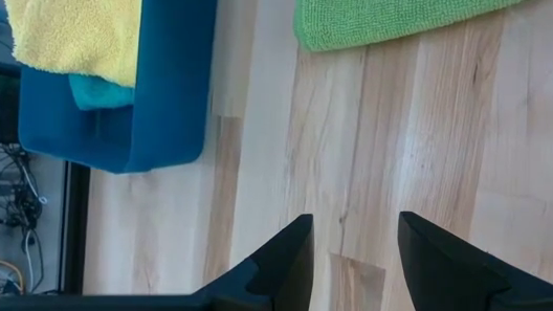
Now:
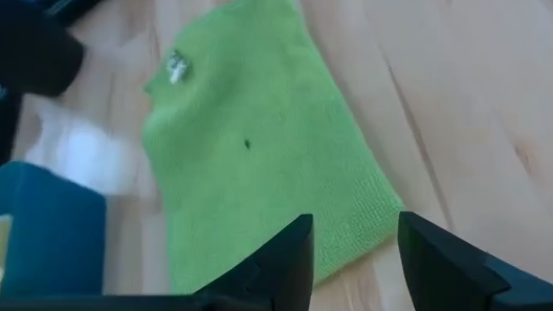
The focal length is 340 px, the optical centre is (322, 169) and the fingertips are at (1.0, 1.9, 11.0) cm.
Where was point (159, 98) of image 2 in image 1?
out of view
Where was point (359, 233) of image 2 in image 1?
out of view
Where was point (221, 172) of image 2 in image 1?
out of view
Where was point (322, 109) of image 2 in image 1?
out of view
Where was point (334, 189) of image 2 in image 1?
out of view
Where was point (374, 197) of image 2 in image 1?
out of view
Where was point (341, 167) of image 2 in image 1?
out of view
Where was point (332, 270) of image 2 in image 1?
[462, 16]
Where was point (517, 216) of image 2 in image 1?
out of view
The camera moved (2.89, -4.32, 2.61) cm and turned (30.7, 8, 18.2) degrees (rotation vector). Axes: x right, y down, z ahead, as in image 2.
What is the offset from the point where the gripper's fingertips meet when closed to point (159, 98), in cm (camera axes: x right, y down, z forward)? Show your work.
Same point in image 1: out of view, so can't triangulate
Estimated depth ≈ 28.3 cm
Right of the camera = (x − centre x) × depth ÷ focal length = (159 − 322) × 28.3 ÷ 340 = -13.6 cm
Down from the camera = (y − centre y) × depth ÷ focal length = (98 − 169) × 28.3 ÷ 340 = -5.9 cm
Offset = (right, down, depth) − fingertips = (-13.6, -5.9, 28.3) − (1.0, 1.9, 11.0) = (-14.6, -7.8, 17.3) cm
Between the fingers? no
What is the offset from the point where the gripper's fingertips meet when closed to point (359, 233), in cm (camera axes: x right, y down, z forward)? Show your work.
Same point in image 1: out of view, so can't triangulate
Estimated depth ≈ 17.5 cm
Right of the camera = (x − centre x) × depth ÷ focal length = (359 − 322) × 17.5 ÷ 340 = 1.9 cm
Down from the camera = (y − centre y) × depth ÷ focal length = (233 − 169) × 17.5 ÷ 340 = 3.3 cm
Offset = (right, down, depth) − fingertips = (1.9, 3.3, 17.5) − (1.0, 1.9, 11.0) = (0.9, 1.4, 6.5) cm
Between the fingers? no
